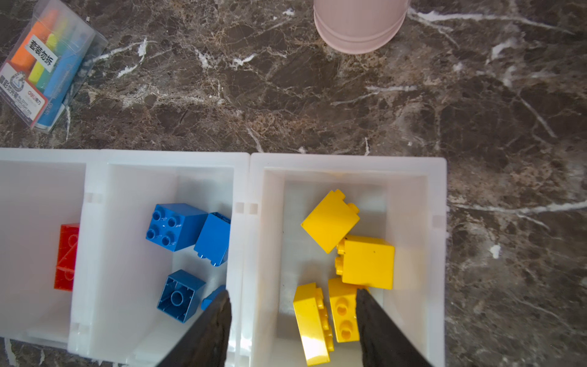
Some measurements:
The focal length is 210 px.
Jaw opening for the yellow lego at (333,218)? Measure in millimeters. 38mm
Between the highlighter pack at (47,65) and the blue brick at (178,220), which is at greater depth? the highlighter pack
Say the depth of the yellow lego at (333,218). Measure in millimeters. 170mm
